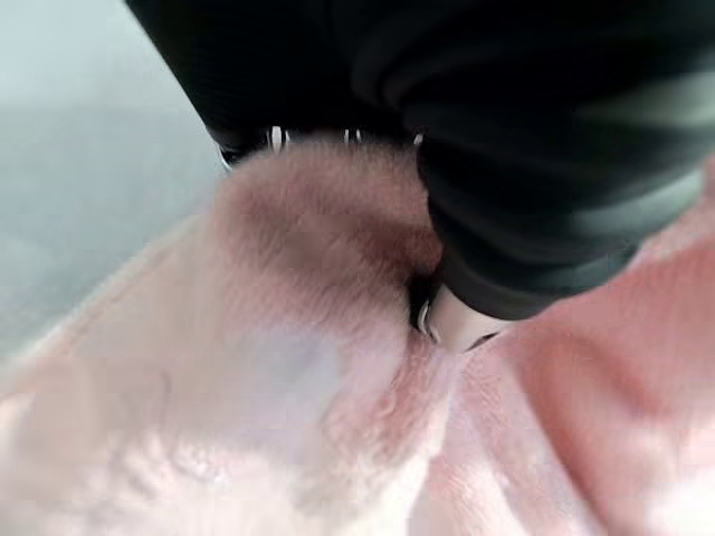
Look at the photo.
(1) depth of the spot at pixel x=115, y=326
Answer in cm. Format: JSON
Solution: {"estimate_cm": 14.5}
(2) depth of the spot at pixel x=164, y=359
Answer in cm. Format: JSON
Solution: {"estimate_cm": 14.4}
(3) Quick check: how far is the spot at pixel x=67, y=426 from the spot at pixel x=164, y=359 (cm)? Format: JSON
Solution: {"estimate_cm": 4.6}
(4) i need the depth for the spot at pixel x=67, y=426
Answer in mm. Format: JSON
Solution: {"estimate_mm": 141}
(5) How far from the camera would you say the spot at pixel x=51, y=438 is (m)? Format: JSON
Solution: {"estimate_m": 0.139}
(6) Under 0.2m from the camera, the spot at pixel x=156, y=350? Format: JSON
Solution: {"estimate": true}
